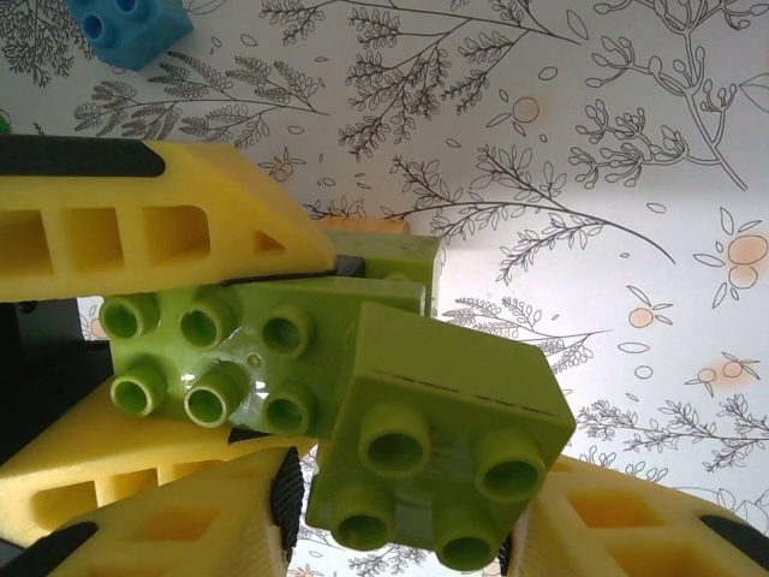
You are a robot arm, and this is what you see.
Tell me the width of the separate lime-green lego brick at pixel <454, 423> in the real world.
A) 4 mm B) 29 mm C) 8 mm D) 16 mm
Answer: B
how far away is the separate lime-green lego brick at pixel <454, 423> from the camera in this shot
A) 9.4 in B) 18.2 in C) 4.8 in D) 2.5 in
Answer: D
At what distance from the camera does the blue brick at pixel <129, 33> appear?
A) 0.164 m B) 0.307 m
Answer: A
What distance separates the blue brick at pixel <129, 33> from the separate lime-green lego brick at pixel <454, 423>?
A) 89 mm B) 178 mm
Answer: B
